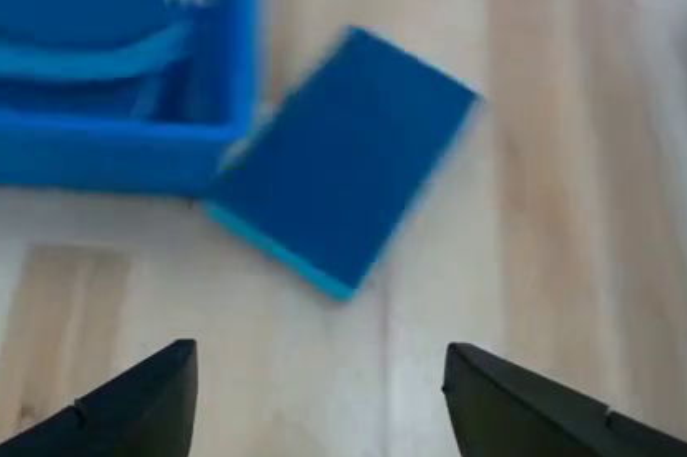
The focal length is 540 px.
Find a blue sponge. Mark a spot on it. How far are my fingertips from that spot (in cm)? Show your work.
Where the fingertips would meet: at (324, 361), depth ~ 10.9 cm
Blue sponge: at (347, 159), depth ~ 21.0 cm
Ahead = object depth - fingertip depth = 21.0 - 10.9 = 10.1 cm
Right of the fingertips ~ 1.9 cm
Down from the fingertips ~ -6.2 cm
Straight-line distance = sqrt(ahead**2 + right**2 + down**2) = sqrt(10.1**2 + 1.9**2 + (-6.2)**2) = 12.0 cm
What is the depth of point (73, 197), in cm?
20.2
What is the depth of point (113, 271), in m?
0.19
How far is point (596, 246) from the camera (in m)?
0.22
